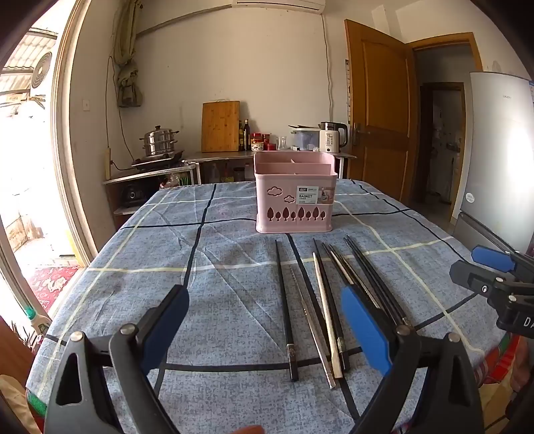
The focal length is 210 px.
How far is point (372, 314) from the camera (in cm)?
7.5
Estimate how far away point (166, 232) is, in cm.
37.7
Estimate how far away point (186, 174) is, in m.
1.30
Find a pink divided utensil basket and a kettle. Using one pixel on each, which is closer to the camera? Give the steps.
Pink divided utensil basket: at (295, 183), depth: about 34.0 cm
Kettle: at (329, 134), depth: about 125.1 cm
Depths: 34.0 < 125.1
Closer: pink divided utensil basket
